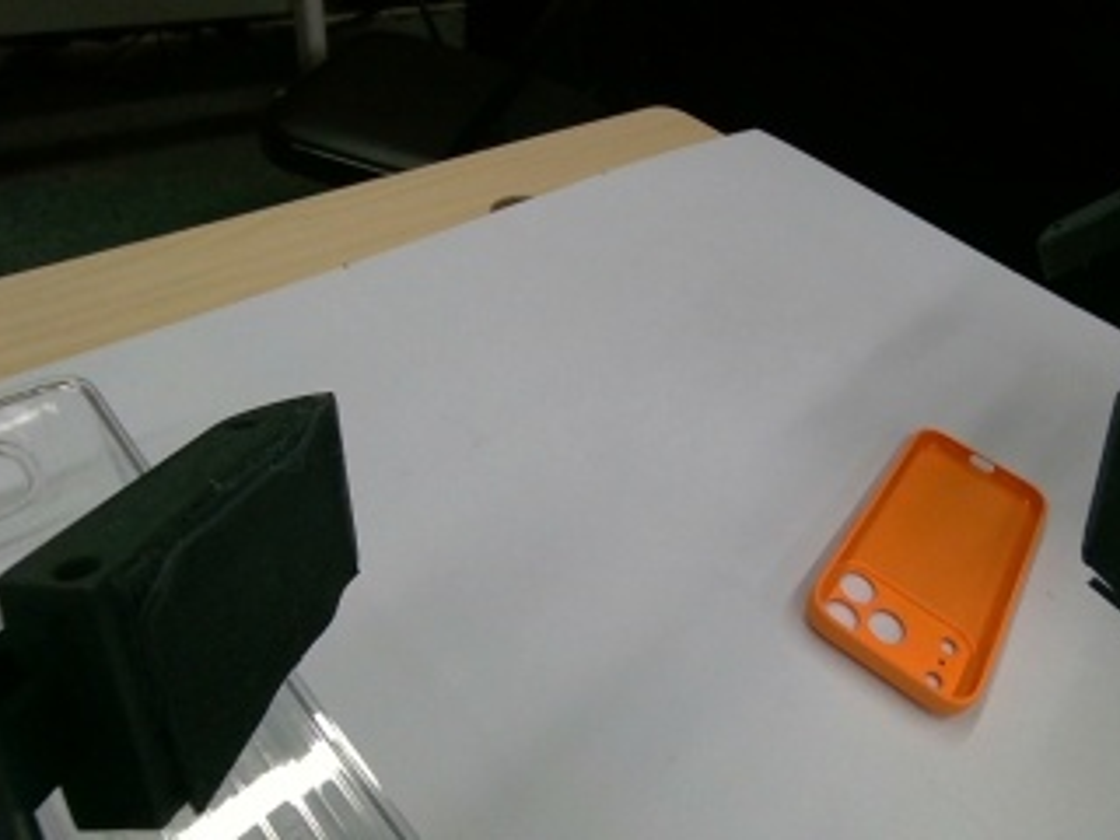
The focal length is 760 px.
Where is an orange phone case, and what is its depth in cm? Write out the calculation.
Location: (911, 603)
Endpoints: (858, 521), (1010, 615)
Apparent span = sqrt((1010 - 858)^2 + (615 - 521)^2) = 179 px
Real span ≈ 7.5 cm
Distance = focal length * real span / apparent span = 760 * 7.5 / 179 = 31.8 cm
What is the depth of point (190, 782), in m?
0.062
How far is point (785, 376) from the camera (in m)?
0.426
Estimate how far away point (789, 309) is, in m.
0.474
